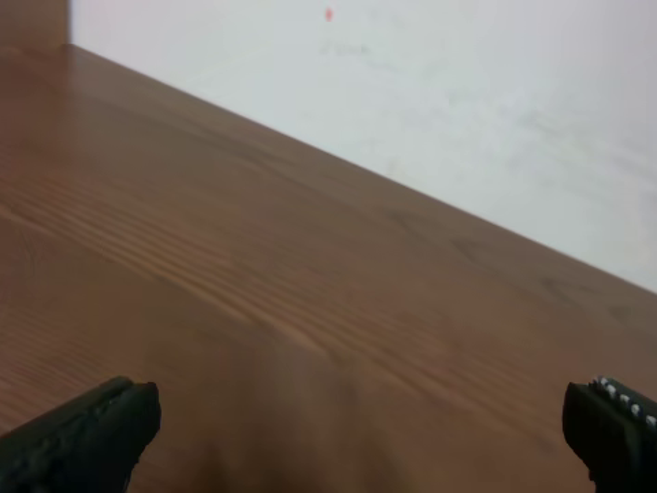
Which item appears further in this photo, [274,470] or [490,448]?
[490,448]

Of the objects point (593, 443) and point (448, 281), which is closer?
point (593, 443)

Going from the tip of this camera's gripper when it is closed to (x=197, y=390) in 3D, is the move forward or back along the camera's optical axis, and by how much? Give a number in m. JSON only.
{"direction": "forward", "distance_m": 0.175}

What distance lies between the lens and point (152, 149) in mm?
483

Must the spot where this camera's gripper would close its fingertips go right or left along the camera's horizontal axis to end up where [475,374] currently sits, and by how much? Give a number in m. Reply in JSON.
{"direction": "right", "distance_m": 0.111}

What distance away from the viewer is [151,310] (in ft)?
1.016

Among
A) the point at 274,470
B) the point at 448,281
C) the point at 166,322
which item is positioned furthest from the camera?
the point at 448,281

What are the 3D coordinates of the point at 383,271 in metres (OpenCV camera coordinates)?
(0.054, 0.024, 0.427)

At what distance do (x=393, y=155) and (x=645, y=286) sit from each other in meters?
0.395

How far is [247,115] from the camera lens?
2.065ft

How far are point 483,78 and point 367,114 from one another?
0.151 meters

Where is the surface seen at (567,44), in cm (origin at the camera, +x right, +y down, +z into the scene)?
(27.1, -22.9, 48.1)

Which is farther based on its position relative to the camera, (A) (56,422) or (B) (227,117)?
(B) (227,117)

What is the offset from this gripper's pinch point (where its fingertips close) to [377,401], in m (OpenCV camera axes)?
(0.026, 0.071, 0.204)

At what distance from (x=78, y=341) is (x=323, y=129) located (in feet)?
1.380

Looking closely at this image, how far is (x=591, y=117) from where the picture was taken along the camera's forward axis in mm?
506

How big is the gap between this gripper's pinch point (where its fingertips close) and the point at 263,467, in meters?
0.176

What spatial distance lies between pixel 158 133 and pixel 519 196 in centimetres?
45.4

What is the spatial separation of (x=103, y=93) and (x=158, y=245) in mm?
297

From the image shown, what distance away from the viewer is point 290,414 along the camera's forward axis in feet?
0.899

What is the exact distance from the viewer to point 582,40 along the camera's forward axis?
1.559 feet

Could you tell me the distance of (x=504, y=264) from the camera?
0.512m

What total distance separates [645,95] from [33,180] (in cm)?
62.8

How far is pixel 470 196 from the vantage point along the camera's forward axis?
0.592m

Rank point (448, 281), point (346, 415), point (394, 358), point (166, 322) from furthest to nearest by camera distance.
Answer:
point (448, 281) > point (394, 358) > point (166, 322) > point (346, 415)

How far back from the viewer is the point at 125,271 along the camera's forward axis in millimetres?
331

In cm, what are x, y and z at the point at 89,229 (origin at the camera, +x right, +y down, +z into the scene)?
(-18.3, -1.3, 35.7)
